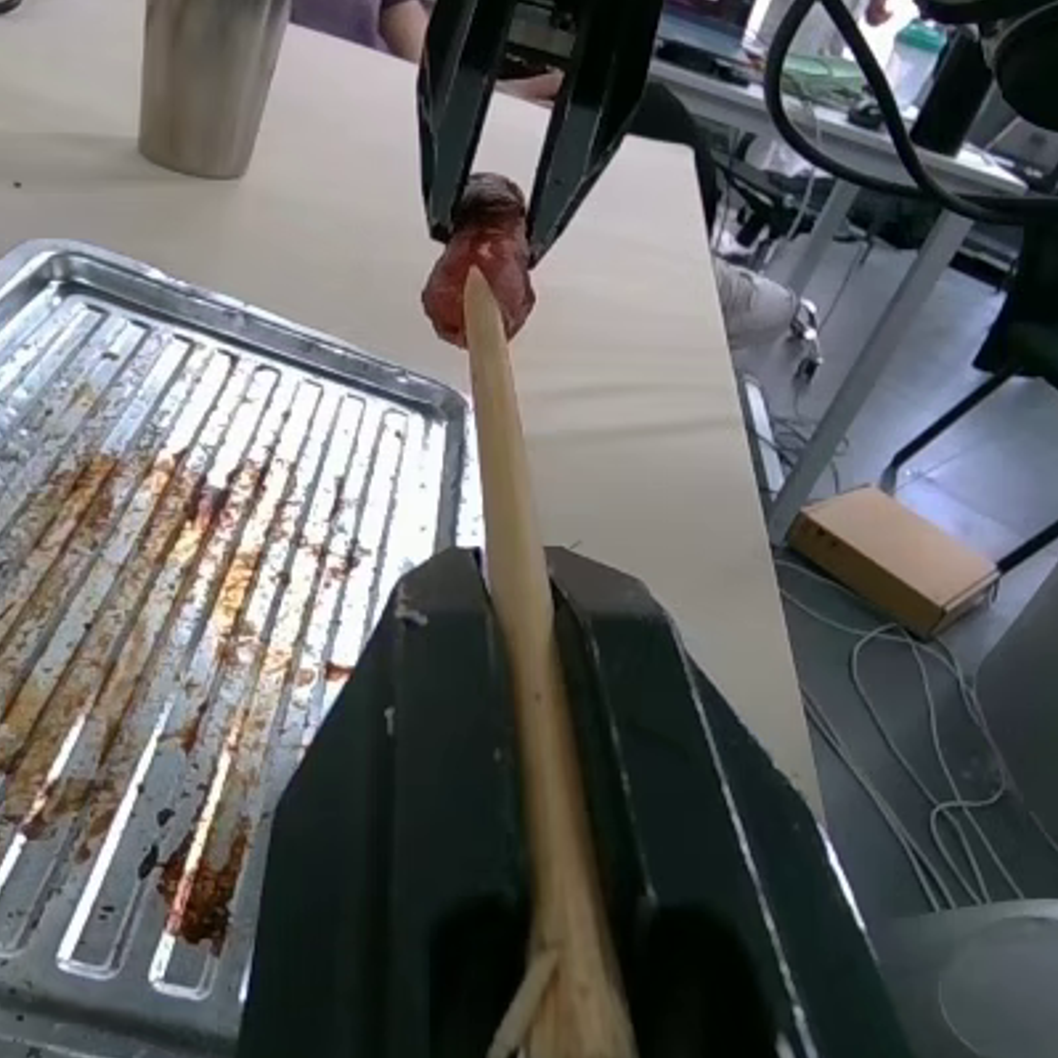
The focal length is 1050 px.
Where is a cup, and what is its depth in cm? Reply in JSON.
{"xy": [213, 49], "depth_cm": 42.6}
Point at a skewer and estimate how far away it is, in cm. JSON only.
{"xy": [510, 542], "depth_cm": 9.2}
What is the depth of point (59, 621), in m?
0.196
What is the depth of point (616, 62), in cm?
19.7
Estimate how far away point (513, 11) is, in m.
0.203
